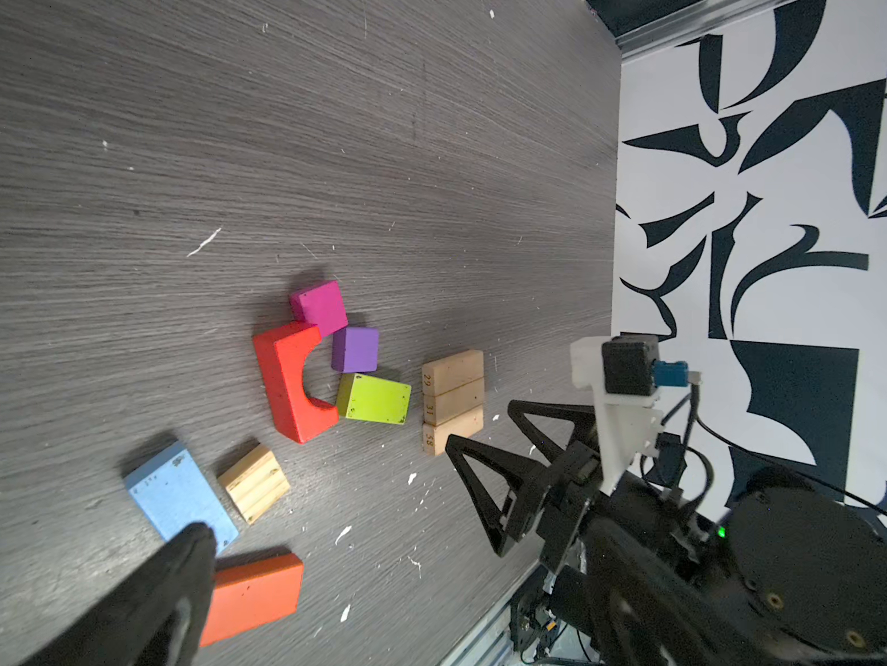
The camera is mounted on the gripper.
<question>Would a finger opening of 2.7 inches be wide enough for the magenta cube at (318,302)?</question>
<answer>yes</answer>
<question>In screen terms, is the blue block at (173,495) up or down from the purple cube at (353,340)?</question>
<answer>down</answer>
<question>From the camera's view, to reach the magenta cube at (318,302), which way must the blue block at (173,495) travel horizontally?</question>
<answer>right</answer>
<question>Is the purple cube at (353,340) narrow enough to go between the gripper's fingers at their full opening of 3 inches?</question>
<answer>yes</answer>
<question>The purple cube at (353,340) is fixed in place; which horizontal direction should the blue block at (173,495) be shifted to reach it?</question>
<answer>right</answer>
